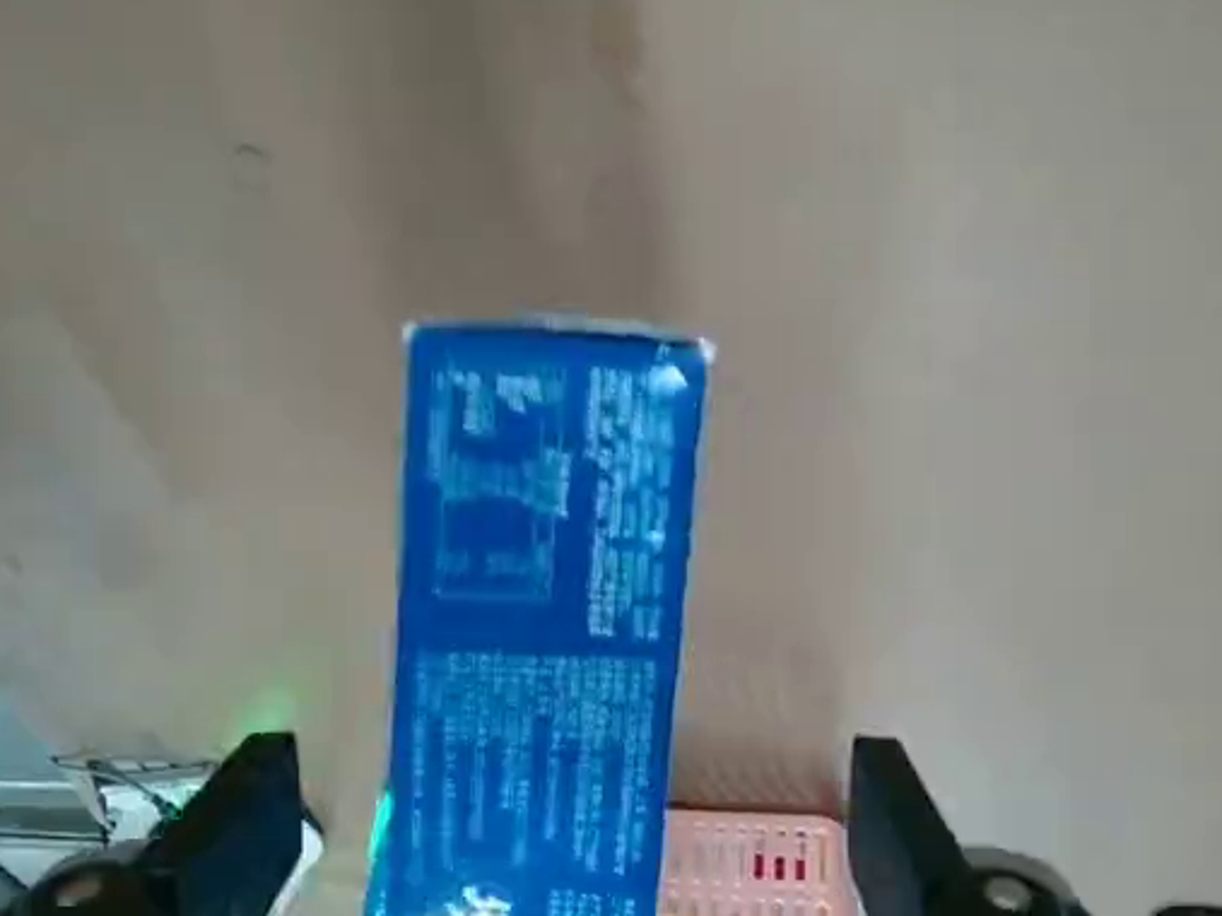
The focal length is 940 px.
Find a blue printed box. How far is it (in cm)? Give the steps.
Pixel: (548, 471)
Endpoints: (397, 663), (673, 685)
Span in pixels = √((673 - 397)² + (685 - 663)²) = 277 px
Actual span ≈ 6.2 cm
Distance from the camera = focal length · actual span / span in pixels = 940 · 6.2 / 277 = 21.0 cm
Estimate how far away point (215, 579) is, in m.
0.715
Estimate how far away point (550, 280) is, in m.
0.507
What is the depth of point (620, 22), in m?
0.418
